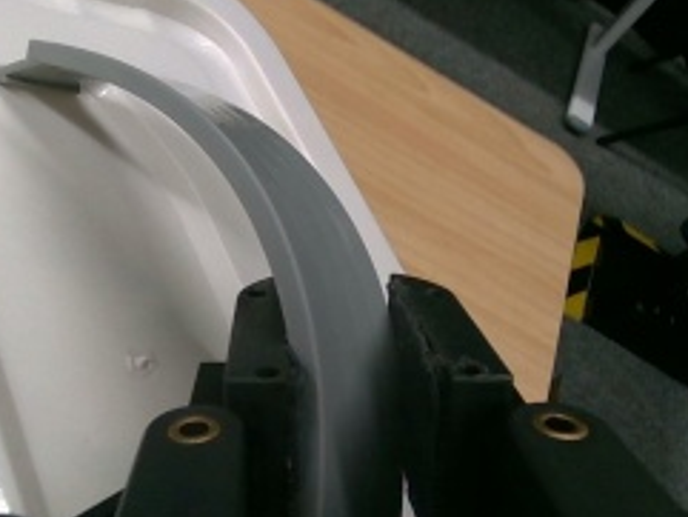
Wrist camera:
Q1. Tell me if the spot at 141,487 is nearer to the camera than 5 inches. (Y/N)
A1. Y

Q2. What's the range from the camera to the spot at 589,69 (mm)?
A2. 1798 millimeters

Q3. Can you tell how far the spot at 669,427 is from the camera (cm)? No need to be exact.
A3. 127 centimeters

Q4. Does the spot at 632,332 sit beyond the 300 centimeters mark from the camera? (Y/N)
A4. N

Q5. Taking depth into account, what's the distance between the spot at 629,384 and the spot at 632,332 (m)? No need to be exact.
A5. 0.10 meters

